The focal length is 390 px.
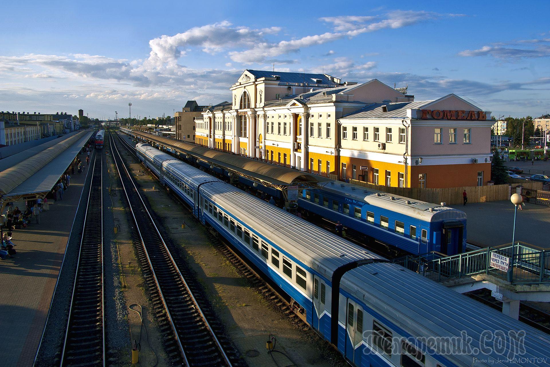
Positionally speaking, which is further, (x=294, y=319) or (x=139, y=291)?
(x=139, y=291)

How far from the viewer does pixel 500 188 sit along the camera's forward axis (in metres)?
29.7

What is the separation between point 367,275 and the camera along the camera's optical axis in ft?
28.7

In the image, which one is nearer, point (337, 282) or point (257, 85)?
point (337, 282)

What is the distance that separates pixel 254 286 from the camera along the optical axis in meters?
14.7

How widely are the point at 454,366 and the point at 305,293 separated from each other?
16.0 feet

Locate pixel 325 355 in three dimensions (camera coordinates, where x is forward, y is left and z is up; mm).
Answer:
(10180, -1337, -4522)

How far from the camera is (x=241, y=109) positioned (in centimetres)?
5519

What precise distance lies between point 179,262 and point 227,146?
48.5 m

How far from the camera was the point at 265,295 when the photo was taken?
1378cm

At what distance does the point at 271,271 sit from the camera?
506 inches

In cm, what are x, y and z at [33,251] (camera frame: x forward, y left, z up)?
(1880, 1173, -330)

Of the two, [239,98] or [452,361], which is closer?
[452,361]

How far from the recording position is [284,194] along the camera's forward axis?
22031 millimetres

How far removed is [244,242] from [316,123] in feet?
76.3

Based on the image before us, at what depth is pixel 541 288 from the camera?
10203 mm

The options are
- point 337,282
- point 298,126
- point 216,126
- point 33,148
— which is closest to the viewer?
point 337,282

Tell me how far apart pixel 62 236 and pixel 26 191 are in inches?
120

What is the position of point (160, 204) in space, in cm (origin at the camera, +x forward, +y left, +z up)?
(3102, 919, -169)

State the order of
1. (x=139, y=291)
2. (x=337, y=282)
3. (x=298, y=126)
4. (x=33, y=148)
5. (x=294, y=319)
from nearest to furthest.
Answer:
1. (x=337, y=282)
2. (x=294, y=319)
3. (x=139, y=291)
4. (x=298, y=126)
5. (x=33, y=148)

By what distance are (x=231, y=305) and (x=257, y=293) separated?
48.1 inches

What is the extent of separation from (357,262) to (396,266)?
3.17 ft

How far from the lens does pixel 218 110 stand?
67562mm
